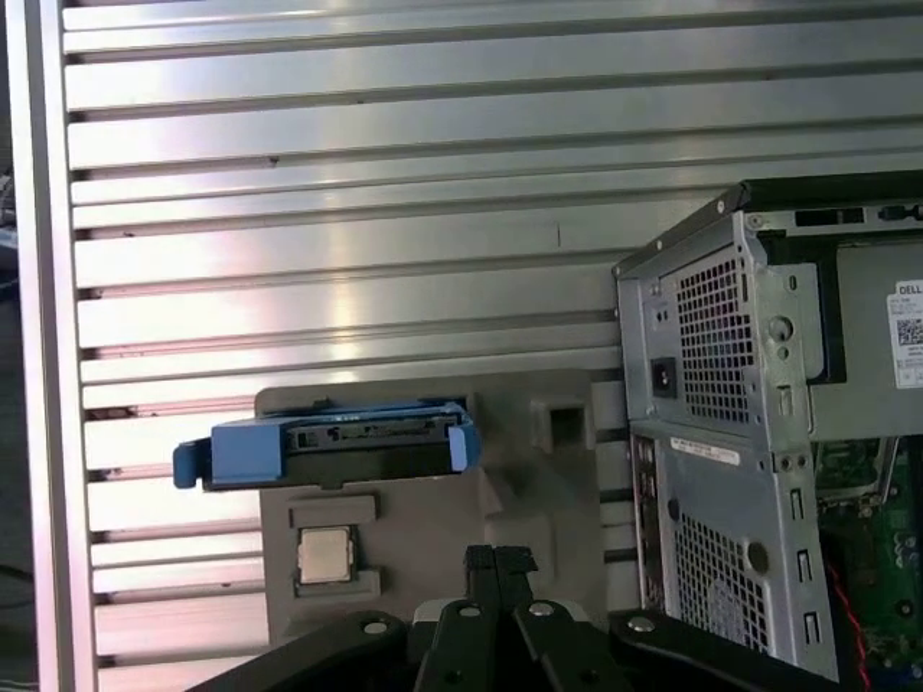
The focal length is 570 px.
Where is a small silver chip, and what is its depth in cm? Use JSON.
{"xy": [325, 548], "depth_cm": 35.6}
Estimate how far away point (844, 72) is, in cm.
39.6
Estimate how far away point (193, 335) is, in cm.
37.8
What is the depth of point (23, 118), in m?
0.378
